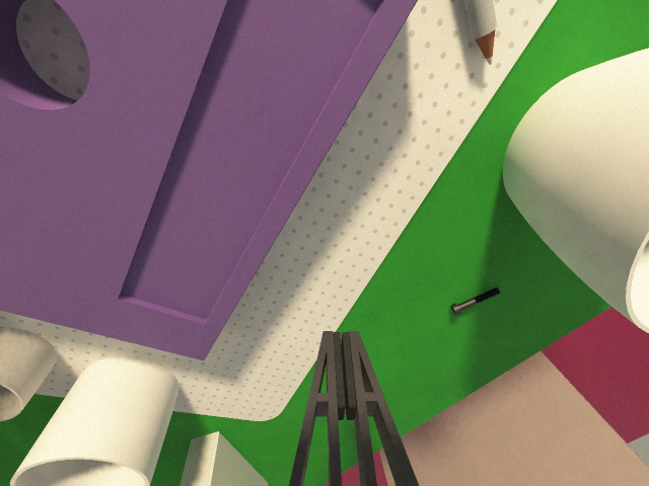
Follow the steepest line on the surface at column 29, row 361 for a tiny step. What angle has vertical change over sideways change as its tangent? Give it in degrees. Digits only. 88
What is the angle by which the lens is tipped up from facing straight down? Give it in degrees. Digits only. 31
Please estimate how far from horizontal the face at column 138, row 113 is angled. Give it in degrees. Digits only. 0
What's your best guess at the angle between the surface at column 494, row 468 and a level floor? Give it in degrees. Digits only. 90
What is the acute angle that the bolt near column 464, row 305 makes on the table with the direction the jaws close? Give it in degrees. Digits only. 29
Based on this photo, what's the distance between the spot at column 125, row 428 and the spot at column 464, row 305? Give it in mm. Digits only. 218
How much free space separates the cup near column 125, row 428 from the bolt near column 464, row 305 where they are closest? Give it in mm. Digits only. 200
